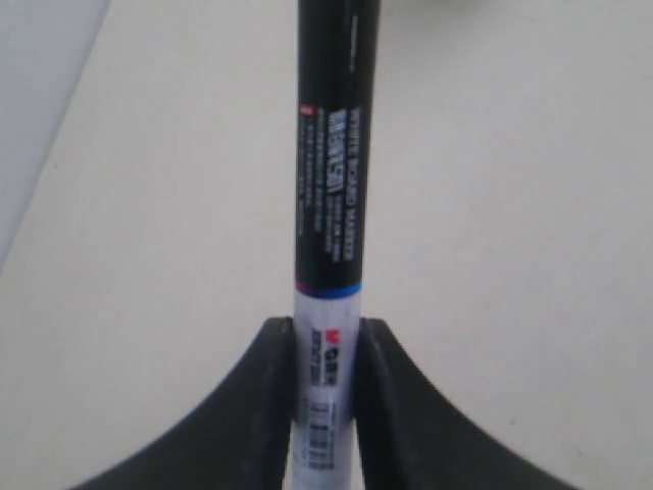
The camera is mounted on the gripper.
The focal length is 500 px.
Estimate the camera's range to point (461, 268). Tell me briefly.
It's about 19.3 centimetres away.
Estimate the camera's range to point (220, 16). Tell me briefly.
It's about 26.6 centimetres away.
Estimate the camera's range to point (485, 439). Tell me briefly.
It's about 7.1 centimetres away.
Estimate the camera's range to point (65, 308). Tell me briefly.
It's about 32.9 centimetres away.
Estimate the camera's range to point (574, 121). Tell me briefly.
It's about 17.4 centimetres away.
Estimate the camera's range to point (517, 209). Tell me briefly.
It's about 18.3 centimetres away.
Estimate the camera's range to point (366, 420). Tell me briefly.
It's about 9.6 centimetres away.
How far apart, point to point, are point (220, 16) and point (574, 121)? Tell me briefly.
Approximately 18.3 centimetres.
